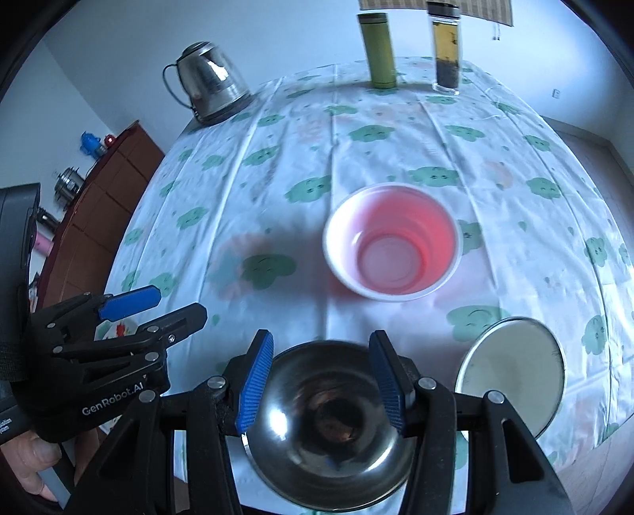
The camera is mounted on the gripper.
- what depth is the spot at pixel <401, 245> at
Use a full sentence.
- The camera is separated from the spot at pixel <401, 245> by 23.9 cm.
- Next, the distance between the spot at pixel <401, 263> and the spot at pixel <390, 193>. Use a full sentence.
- The direct distance between the spot at pixel <401, 263> and the spot at pixel <390, 193> works out to 6.9 cm.
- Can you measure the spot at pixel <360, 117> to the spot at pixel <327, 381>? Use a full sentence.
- Measured in 3D, the distance from the spot at pixel <360, 117> to the spot at pixel <327, 381> is 40.4 cm.
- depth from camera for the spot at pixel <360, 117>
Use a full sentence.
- Relative to the camera, the spot at pixel <360, 117> sits at a depth of 35.7 cm.
